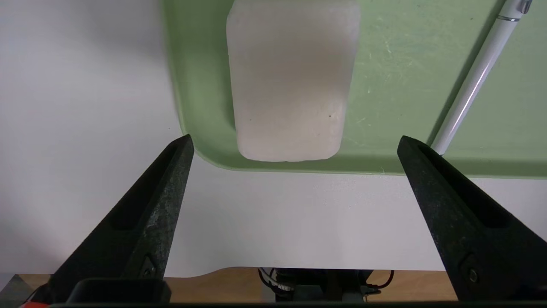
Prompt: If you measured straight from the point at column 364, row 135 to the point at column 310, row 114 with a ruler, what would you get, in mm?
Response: 59 mm.

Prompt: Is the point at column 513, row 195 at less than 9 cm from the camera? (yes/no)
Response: No.

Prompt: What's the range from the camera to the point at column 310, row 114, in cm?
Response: 14.2 cm.

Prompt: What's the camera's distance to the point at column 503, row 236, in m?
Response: 0.070 m.

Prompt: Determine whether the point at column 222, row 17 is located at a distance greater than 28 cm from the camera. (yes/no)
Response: No.

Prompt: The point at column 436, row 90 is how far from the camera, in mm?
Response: 164 mm.

